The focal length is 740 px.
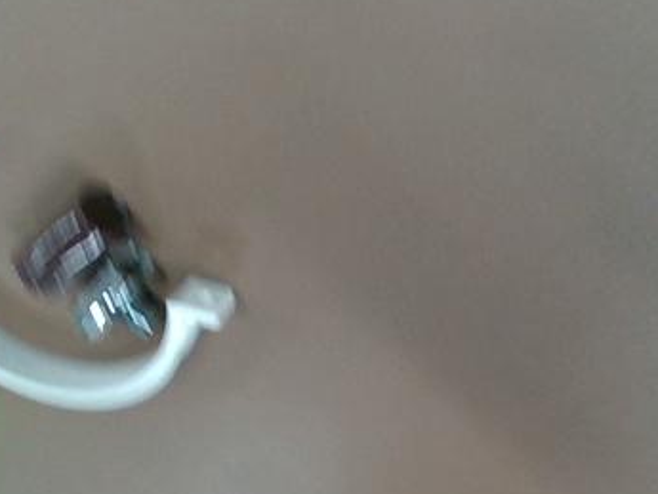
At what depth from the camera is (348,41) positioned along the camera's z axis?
0.314 m

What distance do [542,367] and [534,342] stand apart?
0.017m

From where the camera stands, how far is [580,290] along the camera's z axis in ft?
1.136

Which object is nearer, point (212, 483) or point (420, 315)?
point (420, 315)

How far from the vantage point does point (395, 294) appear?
0.371 meters

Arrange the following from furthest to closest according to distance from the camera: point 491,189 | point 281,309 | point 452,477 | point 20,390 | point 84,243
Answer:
point 20,390, point 452,477, point 281,309, point 84,243, point 491,189

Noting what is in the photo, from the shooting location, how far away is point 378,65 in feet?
1.036

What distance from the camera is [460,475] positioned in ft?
1.402

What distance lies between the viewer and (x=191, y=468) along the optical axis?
0.476m

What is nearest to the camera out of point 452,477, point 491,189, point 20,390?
point 491,189

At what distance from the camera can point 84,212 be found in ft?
1.185

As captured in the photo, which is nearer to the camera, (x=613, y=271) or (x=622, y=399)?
(x=613, y=271)

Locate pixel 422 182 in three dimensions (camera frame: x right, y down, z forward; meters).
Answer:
(0.043, -0.029, 0.337)

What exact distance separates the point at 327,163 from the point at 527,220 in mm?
95

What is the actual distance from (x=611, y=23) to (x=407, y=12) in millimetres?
80

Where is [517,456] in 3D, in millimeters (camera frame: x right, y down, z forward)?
(109, 121, 409)

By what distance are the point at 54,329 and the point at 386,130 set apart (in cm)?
23.4

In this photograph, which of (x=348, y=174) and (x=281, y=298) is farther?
(x=281, y=298)

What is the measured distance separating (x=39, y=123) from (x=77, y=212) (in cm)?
4.6

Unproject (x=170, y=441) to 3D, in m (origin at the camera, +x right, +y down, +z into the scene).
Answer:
(-0.099, 0.123, 0.467)

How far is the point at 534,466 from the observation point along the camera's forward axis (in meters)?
0.411

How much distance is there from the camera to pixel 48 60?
1.151ft

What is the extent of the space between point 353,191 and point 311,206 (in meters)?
0.023
